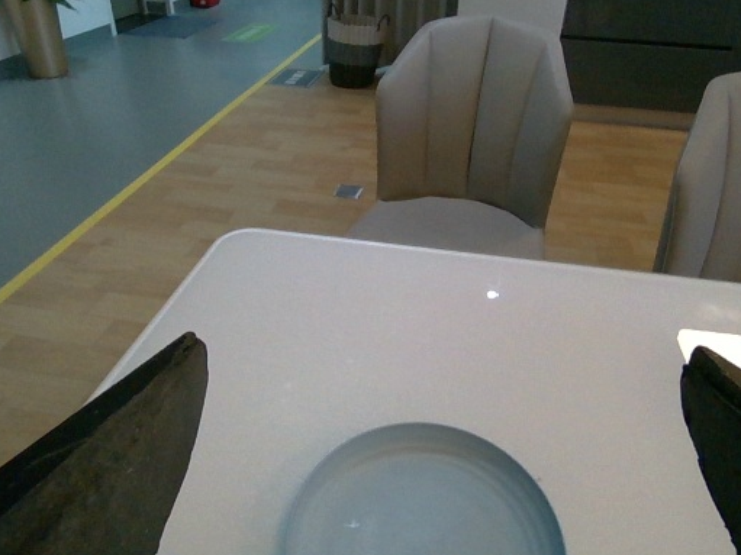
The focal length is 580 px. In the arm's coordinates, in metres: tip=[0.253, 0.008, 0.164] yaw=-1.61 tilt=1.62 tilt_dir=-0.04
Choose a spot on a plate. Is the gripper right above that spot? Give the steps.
Plate: at (422, 505)
Where the gripper would land: below the picture
Gap right in the picture ≈ 0.030 m
Gap up in the picture ≈ 0.226 m
Picture right, in the arm's axes = (cos(yaw), sin(yaw)) = (cos(-1.61), sin(-1.61)) = (-0.039, -0.999)
Picture up, in the arm's axes = (-sin(yaw), cos(yaw)) = (0.999, -0.039)
Move = gap right × picture right + gap up × picture up = 0.030 × (-0.039, -0.999) + 0.226 × (0.999, -0.039) = (0.225, -0.039) m
Goal = tip + move = (0.253, 0.008) + (0.225, -0.039) = (0.478, -0.031) m
Distance to move = √(0.225² + (-0.039)²) = 0.228 m
Lined up (within 0.02 m)? 0.228 ≥ 0.02, so no
